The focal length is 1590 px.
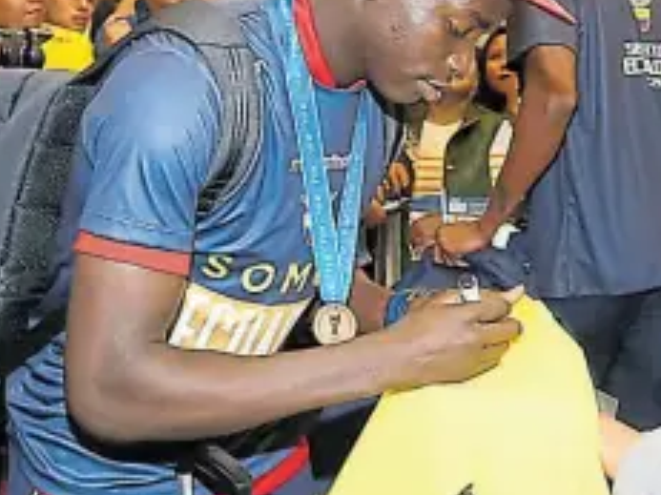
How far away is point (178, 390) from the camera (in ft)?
5.89

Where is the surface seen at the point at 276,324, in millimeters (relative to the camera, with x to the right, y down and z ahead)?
(-68, 100, 2095)

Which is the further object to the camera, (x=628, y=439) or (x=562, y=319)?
(x=562, y=319)

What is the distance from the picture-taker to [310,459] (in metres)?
2.49

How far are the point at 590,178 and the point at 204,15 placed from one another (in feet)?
6.64

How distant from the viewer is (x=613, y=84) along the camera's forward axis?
381 centimetres

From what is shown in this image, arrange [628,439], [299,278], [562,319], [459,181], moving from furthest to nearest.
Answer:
[459,181] > [562,319] > [299,278] > [628,439]

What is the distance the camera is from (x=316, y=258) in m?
2.03

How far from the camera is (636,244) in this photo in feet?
12.5

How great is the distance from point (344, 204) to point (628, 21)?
1.94 metres

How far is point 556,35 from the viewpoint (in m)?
3.66

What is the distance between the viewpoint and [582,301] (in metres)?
3.86

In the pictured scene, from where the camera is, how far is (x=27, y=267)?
2.03 meters

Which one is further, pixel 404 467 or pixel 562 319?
pixel 562 319

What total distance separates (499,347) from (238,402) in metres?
0.30

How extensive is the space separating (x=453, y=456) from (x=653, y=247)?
84.4 inches

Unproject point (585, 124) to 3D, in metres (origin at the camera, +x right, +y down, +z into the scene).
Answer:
(0.62, -0.30, 3.82)

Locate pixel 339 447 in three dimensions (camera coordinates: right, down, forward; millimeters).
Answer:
(16, 327, 2631)

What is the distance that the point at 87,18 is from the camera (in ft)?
20.5

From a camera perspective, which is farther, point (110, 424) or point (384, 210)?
point (384, 210)

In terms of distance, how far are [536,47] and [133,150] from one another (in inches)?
79.6

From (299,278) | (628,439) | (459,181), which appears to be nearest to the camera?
(628,439)

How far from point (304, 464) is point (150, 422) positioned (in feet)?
1.90
